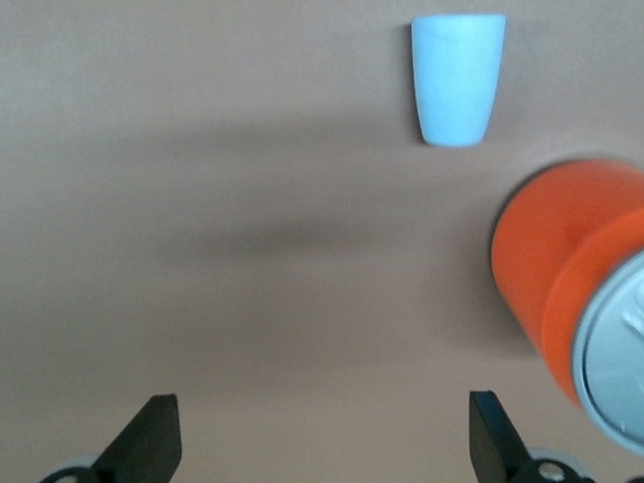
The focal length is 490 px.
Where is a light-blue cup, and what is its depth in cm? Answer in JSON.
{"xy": [457, 46], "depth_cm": 38.7}
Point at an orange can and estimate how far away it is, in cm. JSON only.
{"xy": [626, 272], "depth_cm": 29.3}
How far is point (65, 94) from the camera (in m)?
0.483
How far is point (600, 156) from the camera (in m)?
0.474
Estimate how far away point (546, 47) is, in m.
0.450
